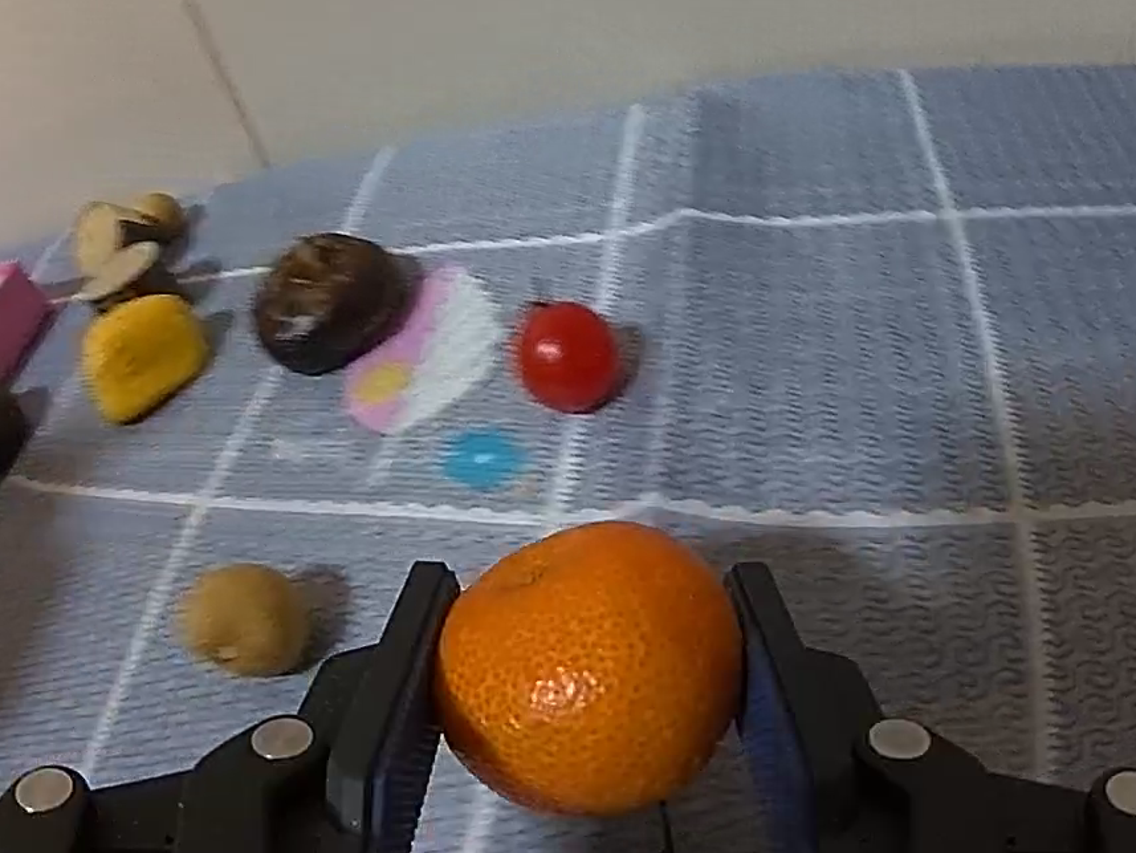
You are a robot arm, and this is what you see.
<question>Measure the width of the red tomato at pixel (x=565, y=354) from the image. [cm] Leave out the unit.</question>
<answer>2.4</answer>
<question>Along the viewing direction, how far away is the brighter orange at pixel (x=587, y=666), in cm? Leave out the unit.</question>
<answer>8.7</answer>
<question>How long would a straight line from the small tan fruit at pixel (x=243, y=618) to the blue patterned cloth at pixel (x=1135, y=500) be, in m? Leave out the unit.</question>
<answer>0.194</answer>
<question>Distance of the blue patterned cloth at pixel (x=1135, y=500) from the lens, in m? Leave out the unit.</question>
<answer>0.147</answer>
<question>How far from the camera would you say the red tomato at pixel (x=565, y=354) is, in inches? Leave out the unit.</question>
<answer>7.6</answer>
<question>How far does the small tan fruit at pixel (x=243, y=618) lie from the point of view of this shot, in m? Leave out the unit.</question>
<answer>0.156</answer>
